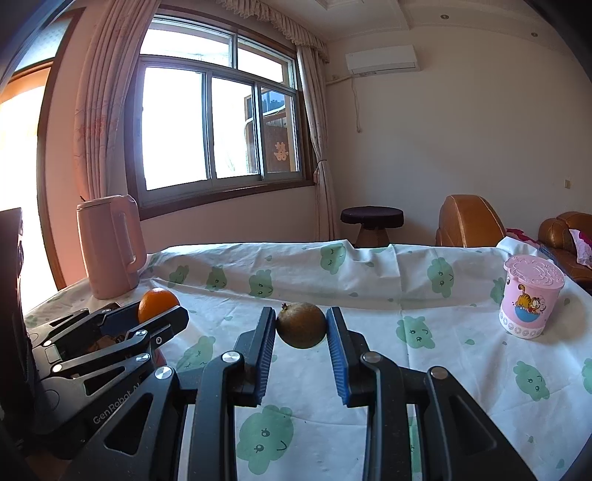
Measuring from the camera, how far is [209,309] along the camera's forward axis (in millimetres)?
326

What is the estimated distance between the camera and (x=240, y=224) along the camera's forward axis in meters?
1.611

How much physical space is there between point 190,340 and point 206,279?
0.532ft

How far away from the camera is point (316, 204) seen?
7.847 ft

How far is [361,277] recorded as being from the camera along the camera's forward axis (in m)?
0.321

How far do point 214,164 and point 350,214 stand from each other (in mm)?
1219

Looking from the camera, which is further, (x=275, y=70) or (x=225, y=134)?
(x=275, y=70)

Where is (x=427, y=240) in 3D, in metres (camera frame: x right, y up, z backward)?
(1.356, 0.154, -2.116)

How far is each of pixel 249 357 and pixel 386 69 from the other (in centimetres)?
271.4

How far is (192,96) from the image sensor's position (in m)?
1.163

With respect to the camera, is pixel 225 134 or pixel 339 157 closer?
pixel 225 134

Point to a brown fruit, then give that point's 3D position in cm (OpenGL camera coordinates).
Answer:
(300, 326), at (0.1, -3.6, -11.0)

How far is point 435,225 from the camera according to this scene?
2.024 meters

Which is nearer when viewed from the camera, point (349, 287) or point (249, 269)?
point (349, 287)

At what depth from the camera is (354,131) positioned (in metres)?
2.178

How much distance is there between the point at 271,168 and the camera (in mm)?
1967

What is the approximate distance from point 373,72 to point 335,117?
0.728 meters

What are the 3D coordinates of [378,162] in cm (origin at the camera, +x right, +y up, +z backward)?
(84.6, 97.9, -215.5)
